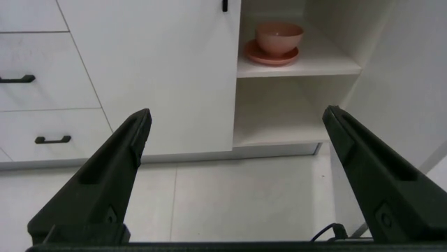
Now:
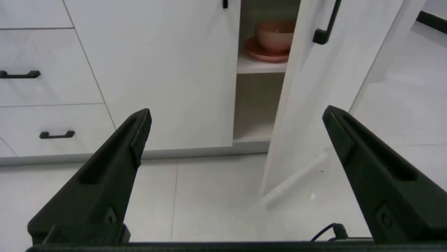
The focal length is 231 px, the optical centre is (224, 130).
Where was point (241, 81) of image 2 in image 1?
[241, 85]
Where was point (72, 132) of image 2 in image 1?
[69, 137]
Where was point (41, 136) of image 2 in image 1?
[37, 141]
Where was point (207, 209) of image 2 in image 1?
[206, 215]
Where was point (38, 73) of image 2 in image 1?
[33, 77]
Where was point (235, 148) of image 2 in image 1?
[235, 153]
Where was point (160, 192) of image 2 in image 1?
[158, 198]
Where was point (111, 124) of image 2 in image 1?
[108, 129]
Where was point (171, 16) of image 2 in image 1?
[169, 19]
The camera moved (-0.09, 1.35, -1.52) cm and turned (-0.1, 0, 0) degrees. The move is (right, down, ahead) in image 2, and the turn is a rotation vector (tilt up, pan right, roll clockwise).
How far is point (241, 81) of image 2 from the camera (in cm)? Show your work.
Same point in image 1: (241, 85)
Lens distortion: small
Without the rotation = (241, 85) rotated by (0.1, 0, 0) degrees = (241, 85)
Parallax in y = 85 - 81 = 4 px, too small to triangulate
Depth by eye ~ 104.9 cm
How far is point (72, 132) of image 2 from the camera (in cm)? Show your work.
Same point in image 1: (69, 137)
Lens distortion: small
Without the rotation = (69, 137) rotated by (0.1, 0, 0) degrees = (69, 137)
Parallax in y = 137 - 132 = 5 px, too small to triangulate
Depth by eye ~ 72.1 cm
